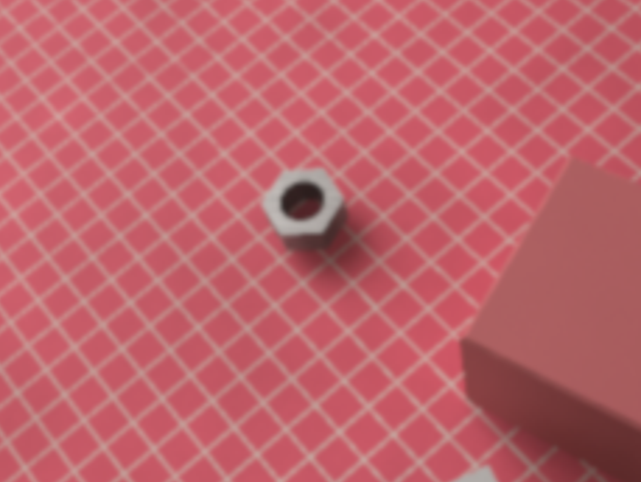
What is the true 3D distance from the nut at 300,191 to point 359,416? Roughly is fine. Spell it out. six centimetres
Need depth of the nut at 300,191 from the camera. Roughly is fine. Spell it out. twenty-nine centimetres
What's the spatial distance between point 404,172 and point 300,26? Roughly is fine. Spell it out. six centimetres
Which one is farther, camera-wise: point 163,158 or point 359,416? point 163,158
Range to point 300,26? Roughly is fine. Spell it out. thirty-two centimetres
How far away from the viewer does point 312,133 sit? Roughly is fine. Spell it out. thirty centimetres
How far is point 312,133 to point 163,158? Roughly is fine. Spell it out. four centimetres
